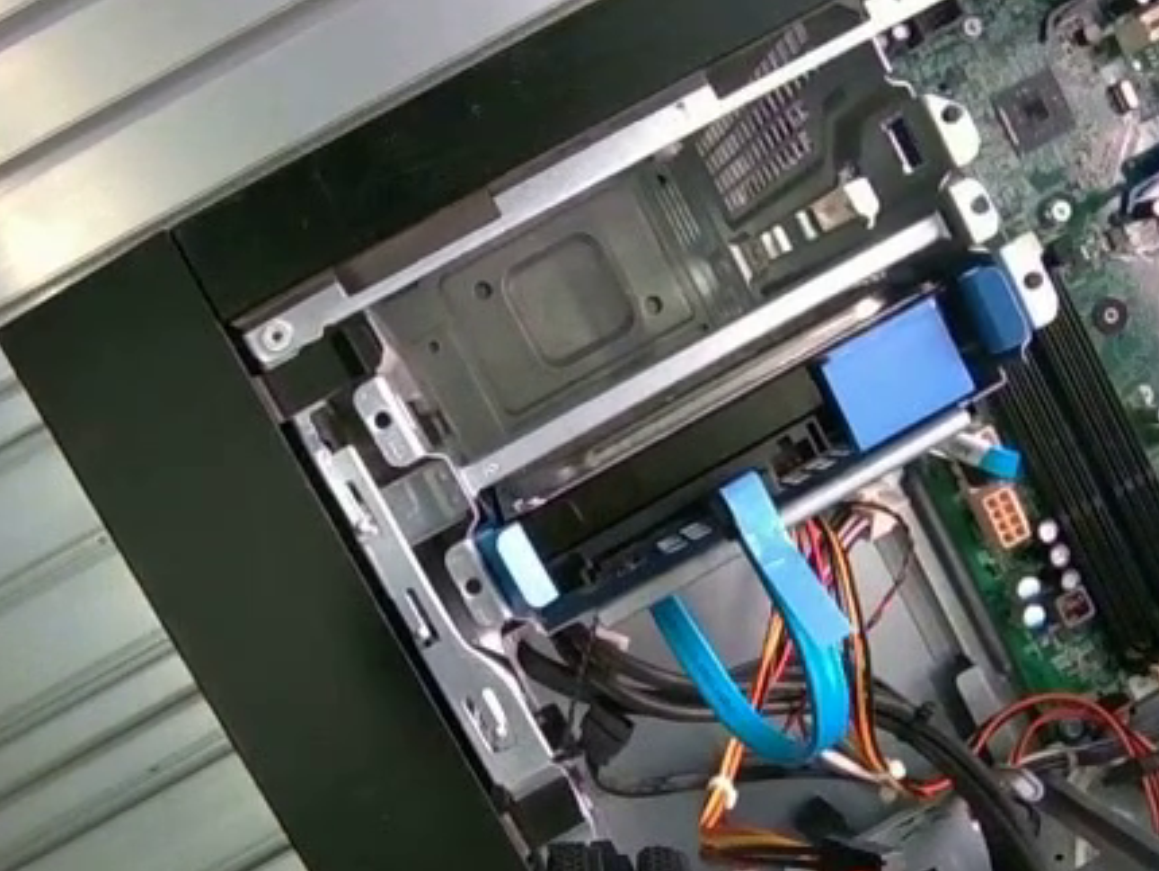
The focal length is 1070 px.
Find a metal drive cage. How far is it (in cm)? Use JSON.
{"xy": [575, 306], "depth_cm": 35.6}
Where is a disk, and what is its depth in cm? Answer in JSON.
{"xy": [890, 384], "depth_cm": 20.9}
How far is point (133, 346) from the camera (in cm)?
18.3
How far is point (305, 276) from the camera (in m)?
0.184
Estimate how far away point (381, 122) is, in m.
0.182
